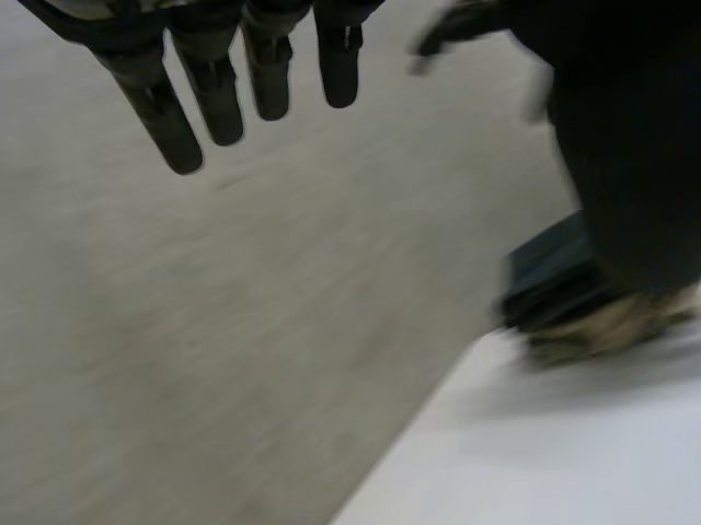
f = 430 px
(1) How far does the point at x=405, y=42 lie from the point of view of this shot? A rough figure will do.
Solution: 1261 mm
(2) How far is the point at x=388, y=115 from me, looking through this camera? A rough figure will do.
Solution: 1098 mm
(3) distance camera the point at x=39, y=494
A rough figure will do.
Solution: 498 mm
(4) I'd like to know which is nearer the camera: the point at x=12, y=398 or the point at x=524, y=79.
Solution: The point at x=12, y=398
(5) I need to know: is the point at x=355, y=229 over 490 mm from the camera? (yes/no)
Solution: Yes
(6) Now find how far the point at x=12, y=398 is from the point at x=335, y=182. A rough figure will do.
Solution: 652 mm
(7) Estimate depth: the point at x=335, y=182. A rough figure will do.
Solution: 925 mm
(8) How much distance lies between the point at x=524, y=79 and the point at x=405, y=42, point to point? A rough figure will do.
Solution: 631 mm
